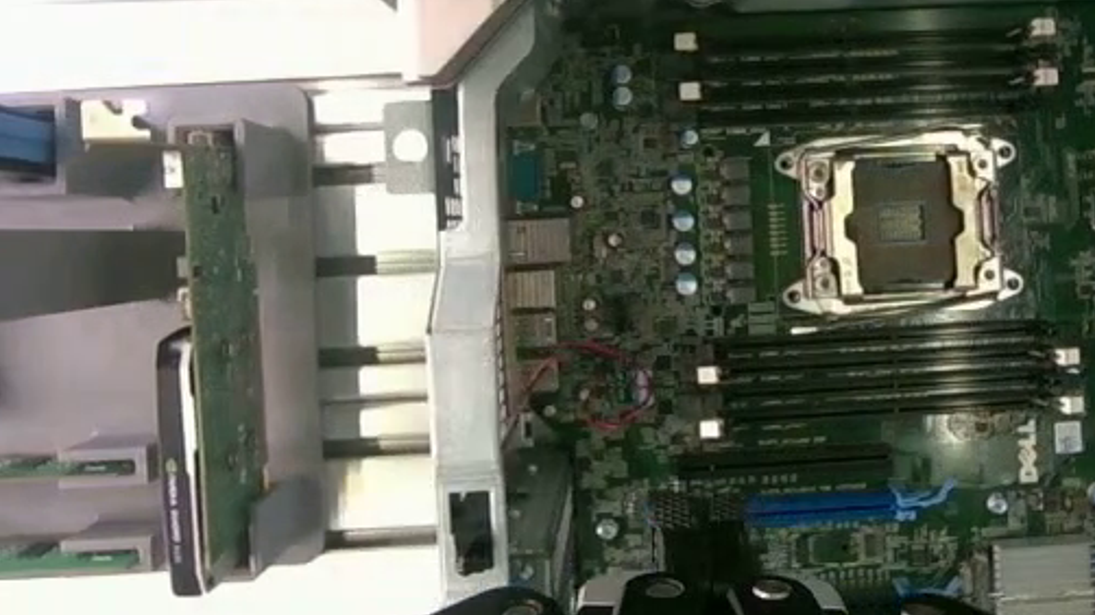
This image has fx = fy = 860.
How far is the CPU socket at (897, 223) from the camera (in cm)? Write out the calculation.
Physical size: about 8.2 cm
Edge pixels: (803, 230), (997, 217)
Size in the image = sqrt((997 - 803)^2 + (230 - 217)^2) = 194 px
Depth = focal length * physical size / size in the image = 860 * 8.2 / 194 = 36.4 cm
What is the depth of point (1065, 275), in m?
0.365
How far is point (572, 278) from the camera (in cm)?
35.9
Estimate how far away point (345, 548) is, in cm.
37.3
